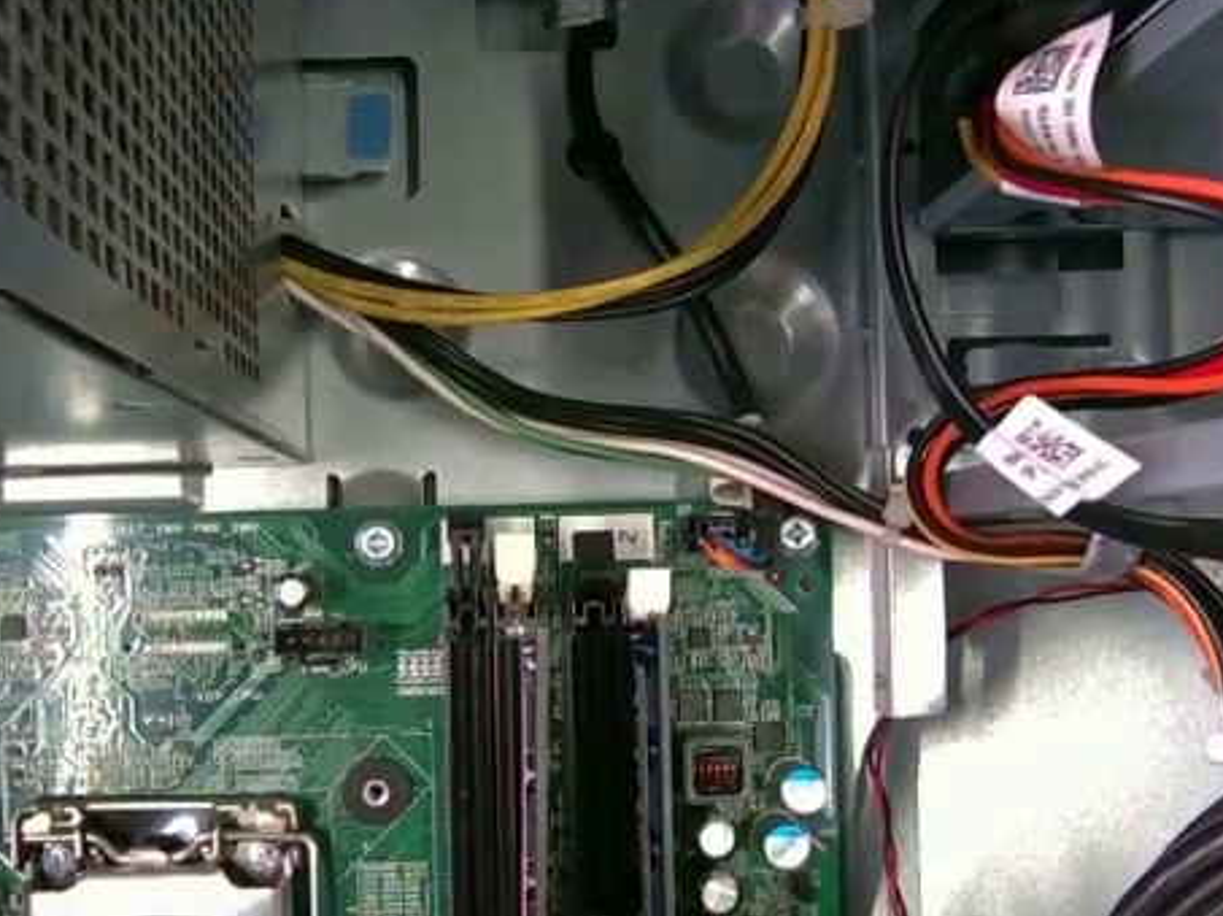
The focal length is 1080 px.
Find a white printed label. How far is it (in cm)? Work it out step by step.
Location: (1043, 452)
Edge pixels: (999, 423), (1104, 493)
Size in pixels = √((1104 − 999)² + (493 − 423)²) = 126 px
Physical size ≈ 1.3 cm
Depth = focal length × physical size / size in pixels = 1080 × 1.3 / 126 = 11.1 cm
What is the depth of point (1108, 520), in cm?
12.4
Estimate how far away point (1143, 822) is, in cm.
20.1
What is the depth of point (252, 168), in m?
0.156
